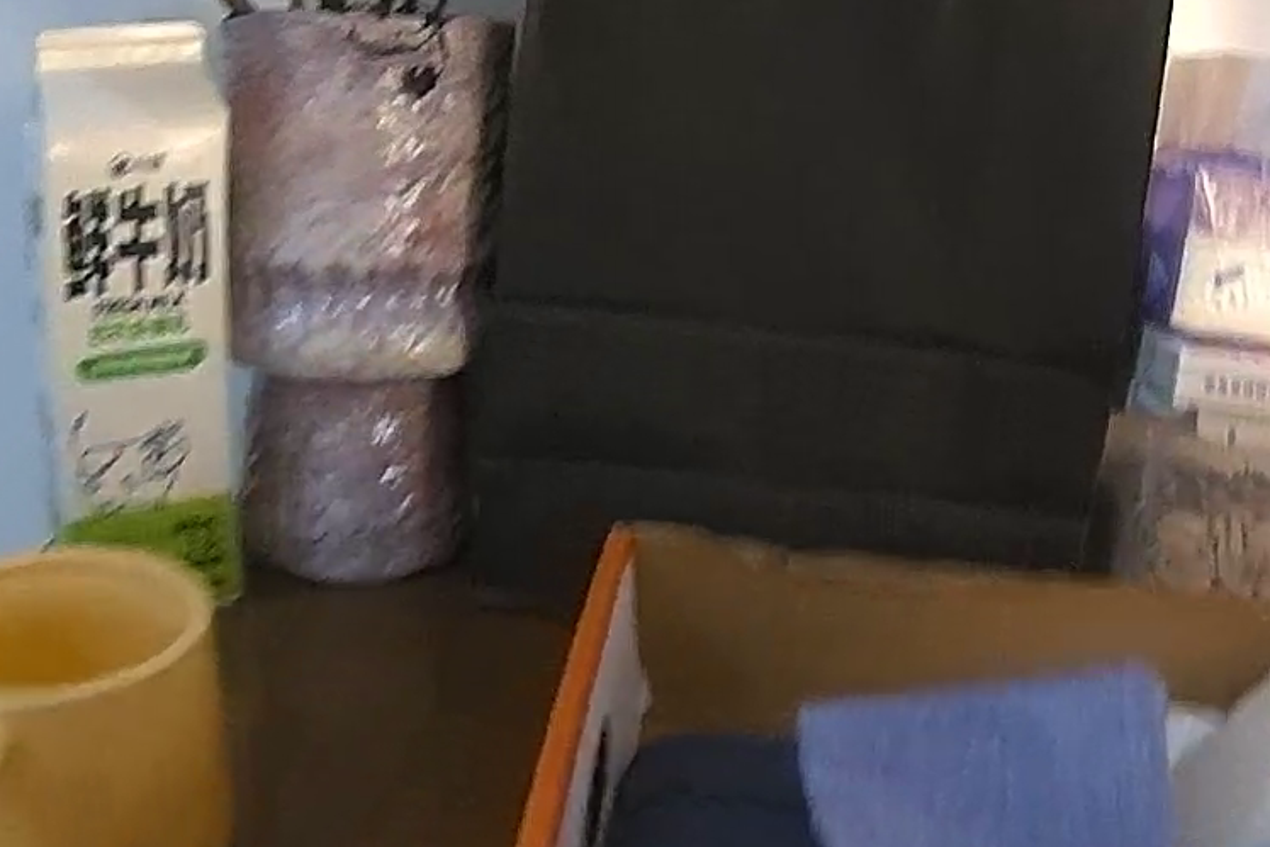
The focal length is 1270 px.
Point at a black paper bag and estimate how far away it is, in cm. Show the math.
Position in the image: (817, 192)
Edge pixels: (488, 202), (1143, 268)
Span in the image = sqrt((1143 - 488)^2 + (268 - 202)^2) = 658 px
Actual span ≈ 26.2 cm
Distance = focal length * actual span / span in the image = 1270 * 26.2 / 658 = 50.6 cm
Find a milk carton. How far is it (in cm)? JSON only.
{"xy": [141, 299], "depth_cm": 43.0}
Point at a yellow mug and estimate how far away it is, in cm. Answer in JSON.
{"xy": [60, 766], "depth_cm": 27.8}
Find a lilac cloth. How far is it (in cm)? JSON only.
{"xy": [989, 824], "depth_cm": 31.5}
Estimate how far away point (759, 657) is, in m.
0.444
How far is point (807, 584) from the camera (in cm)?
43.3
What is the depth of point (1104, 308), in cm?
49.0
